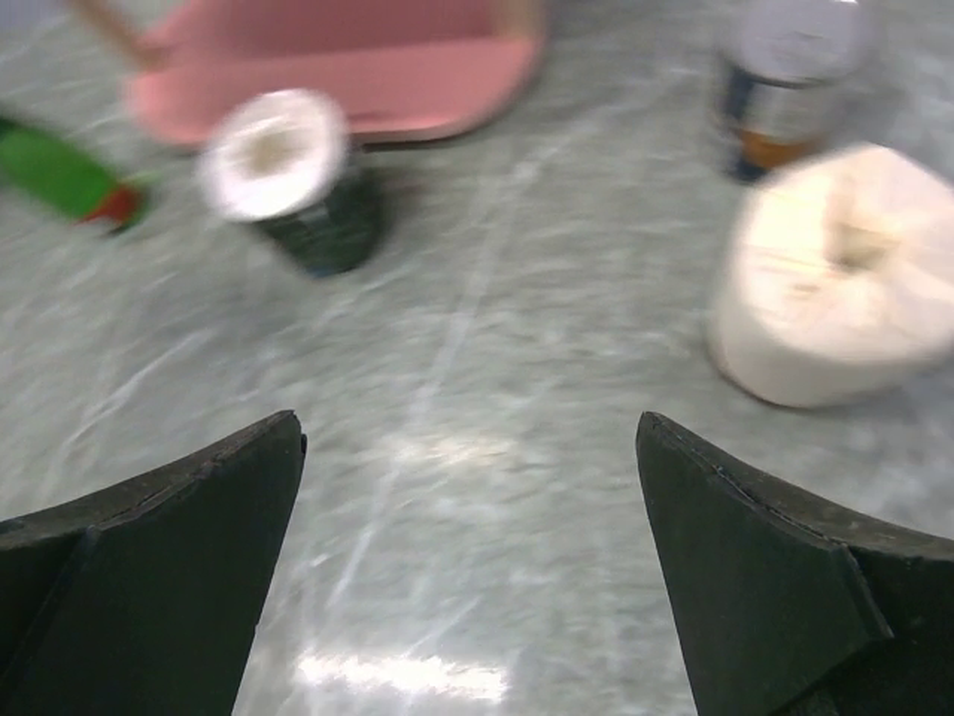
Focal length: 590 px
If you want to line up with the cream-beige paper towel roll located at (832, 306), is it a left or a right move?
A: left
B: right
=> B
